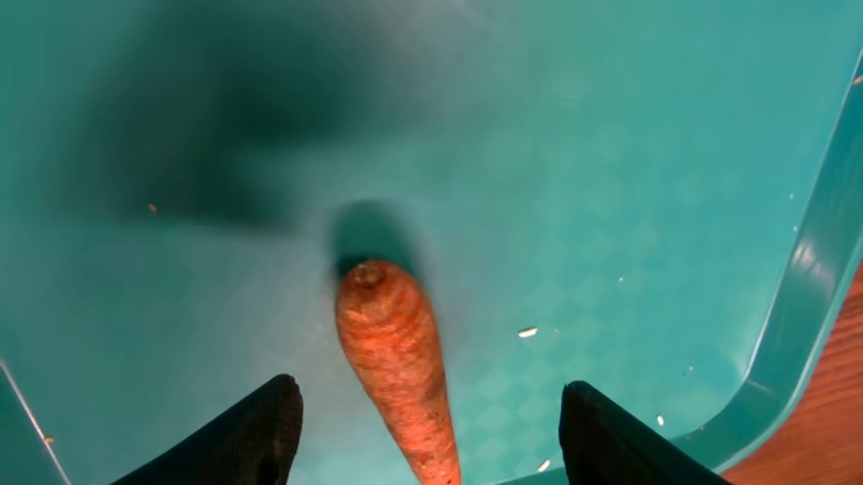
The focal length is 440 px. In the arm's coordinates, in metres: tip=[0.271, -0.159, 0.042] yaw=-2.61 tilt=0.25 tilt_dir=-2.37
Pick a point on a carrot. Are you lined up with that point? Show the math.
Carrot: pixel (384, 317)
Going straight down, the gripper lands at: (408, 338)
Error right in the picture: about -0.006 m
Error up in the picture: about 0.008 m
Picture right, in the arm's axes = (cos(yaw), sin(yaw)) = (cos(-2.61), sin(-2.61)) = (-0.862, -0.507)
Picture up, in the arm's axes = (-sin(yaw), cos(yaw)) = (0.507, -0.862)
Move = error right * picture right + error up * picture up = -0.006 * (-0.862, -0.507) + 0.008 * (0.507, -0.862) = (0.009, -0.004) m
New position = tip + move = (0.271, -0.159) + (0.009, -0.004) = (0.280, -0.163) m
Length of the move = sqrt(0.009^2 + (-0.004)^2) = 0.010 m
Lined up (within 0.02 m)? 0.010 < 0.02, so yes
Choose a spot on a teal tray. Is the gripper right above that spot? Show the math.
Teal tray: pixel (558, 147)
Going straight down, the gripper lands at: (408, 338)
Error right in the picture: about 0.052 m
Error up in the picture: about 0.044 m
Picture right, in the arm's axes = (cos(yaw), sin(yaw)) = (cos(-2.61), sin(-2.61)) = (-0.862, -0.507)
Picture up, in the arm's axes = (-sin(yaw), cos(yaw)) = (0.507, -0.862)
Move = error right * picture right + error up * picture up = 0.052 * (-0.862, -0.507) + 0.044 * (0.507, -0.862) = (-0.023, -0.064) m
New position = tip + move = (0.271, -0.159) + (-0.023, -0.064) = (0.248, -0.223) m
Length of the move = sqrt((-0.023)^2 + (-0.064)^2) = 0.068 m
Lined up (within 0.02 m)? 0.068 >= 0.02, so no
